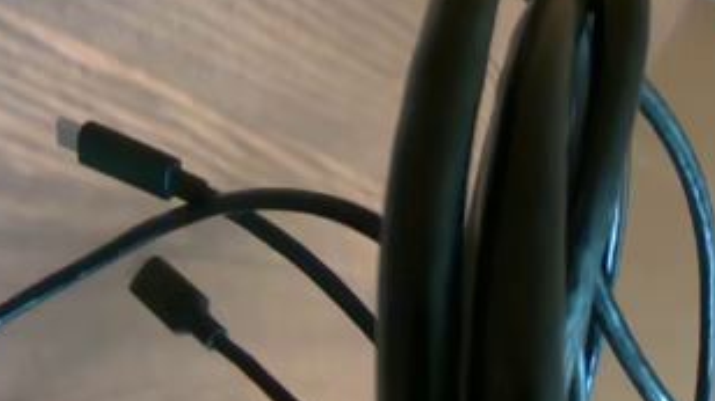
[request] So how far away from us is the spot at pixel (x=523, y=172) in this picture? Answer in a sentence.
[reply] From where the picture was taken, the spot at pixel (x=523, y=172) is about 72 millimeters away.
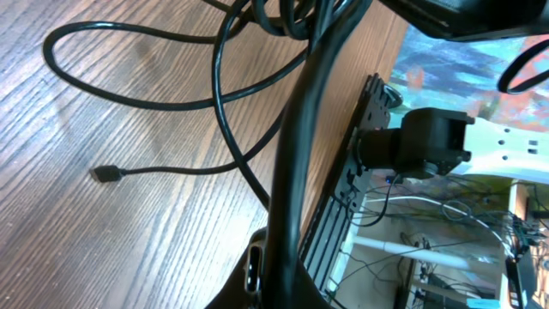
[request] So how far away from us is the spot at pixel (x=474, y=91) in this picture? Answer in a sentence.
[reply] From where the picture was taken, the spot at pixel (x=474, y=91) is about 942 millimeters away.
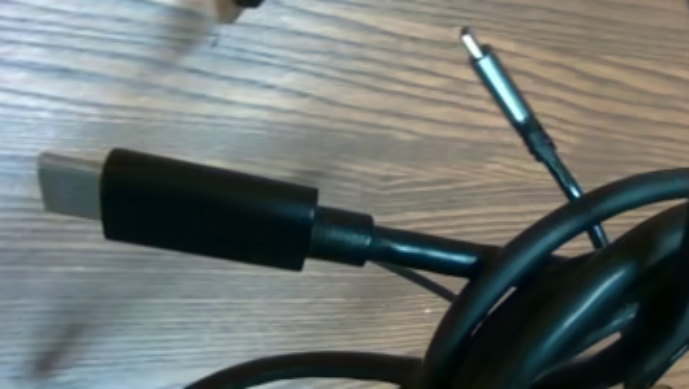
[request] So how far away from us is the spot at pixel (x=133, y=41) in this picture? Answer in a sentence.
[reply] From where the picture was taken, the spot at pixel (x=133, y=41) is about 262 millimeters away.
